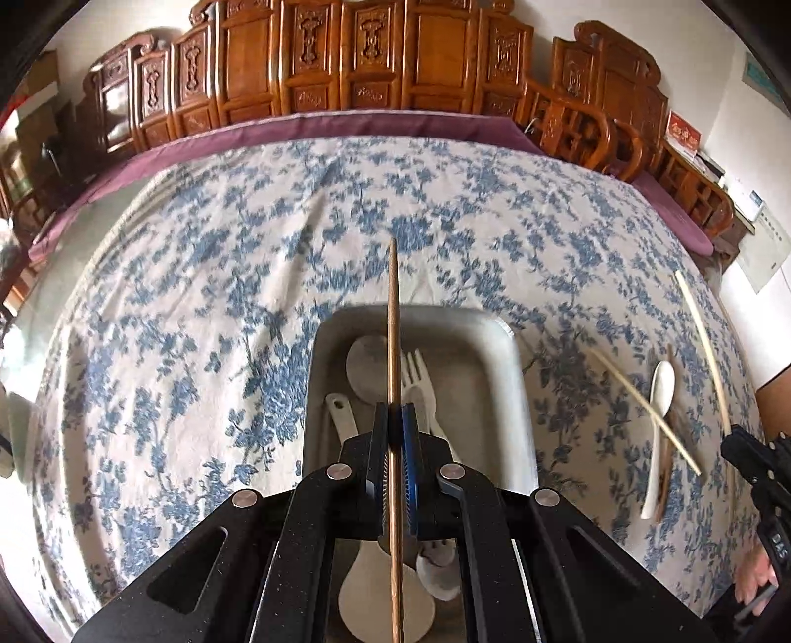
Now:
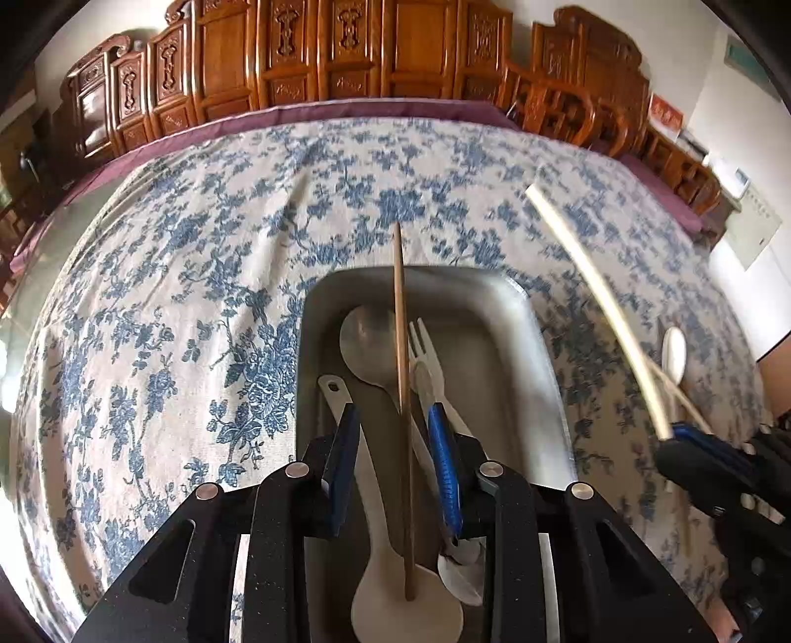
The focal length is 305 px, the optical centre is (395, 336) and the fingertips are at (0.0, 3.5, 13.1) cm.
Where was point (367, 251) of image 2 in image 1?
[376, 279]
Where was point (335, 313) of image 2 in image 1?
[343, 341]
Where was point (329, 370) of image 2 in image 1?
[336, 389]
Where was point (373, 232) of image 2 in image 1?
[383, 260]
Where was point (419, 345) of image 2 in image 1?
[416, 372]
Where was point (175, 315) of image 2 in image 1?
[198, 328]
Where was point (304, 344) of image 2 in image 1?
[315, 367]
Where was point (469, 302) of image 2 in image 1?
[463, 336]
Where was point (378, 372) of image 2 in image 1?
[378, 394]
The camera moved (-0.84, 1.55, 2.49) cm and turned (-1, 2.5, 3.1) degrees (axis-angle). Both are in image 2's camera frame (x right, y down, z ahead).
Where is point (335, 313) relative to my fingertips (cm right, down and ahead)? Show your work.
Same point in image 1: (343, 341)
Lens distortion: small
Without the rotation = (343, 341) rotated by (1, -2.5, -3.1) degrees = (329, 339)
Shift in y = 339 - 313 = 26 px
Pixels from centre = 339 - 336 = 3 px
Depth = (focal length * move down - pixels from centre * move ahead) / shift = (305 * 1.55 - 3 * 2.49) / 26 = (472.75 - 7.47) / 26 = 465.28 / 26 = 17.9 cm
Right of the camera = (x - centre x) * depth / focal length = (335 - 395) * 17.9 / 305 = -3.5 cm
Down from the camera = (y - centre y) * depth / focal length = (313 - 336) * 17.9 / 305 = -1.3 cm
Offset = (right, down, depth) - fingertips = (-3.5, -1.3, 17.9) - (0.0, 3.5, 13.1) = (-3.5, -4.8, 4.8) cm
Between the fingers? no
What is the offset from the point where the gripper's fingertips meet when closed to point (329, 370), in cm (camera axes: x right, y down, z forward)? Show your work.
Same point in image 1: (336, 389)
Lens distortion: too large to triangulate
Depth by eye ~ 18.1 cm
Right of the camera = (x - centre x) * depth / focal length = (329 - 395) * 18.1 / 305 = -3.9 cm
Down from the camera = (y - centre y) * depth / focal length = (370 - 336) * 18.1 / 305 = 2.0 cm
Offset = (right, down, depth) - fingertips = (-3.9, 2.0, 18.1) - (0.0, 3.5, 13.1) = (-3.9, -1.5, 5.0) cm
Between the fingers? no
